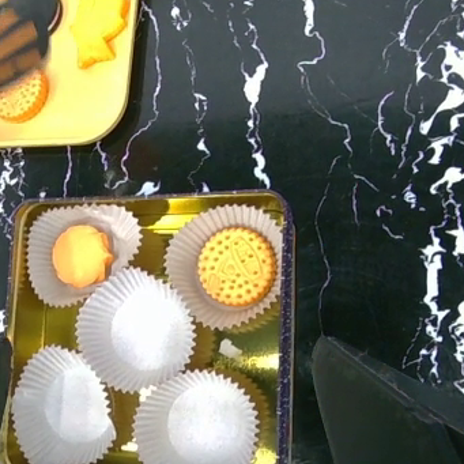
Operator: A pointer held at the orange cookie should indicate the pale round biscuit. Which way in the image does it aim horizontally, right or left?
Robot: right
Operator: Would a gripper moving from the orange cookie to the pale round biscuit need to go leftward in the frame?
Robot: no
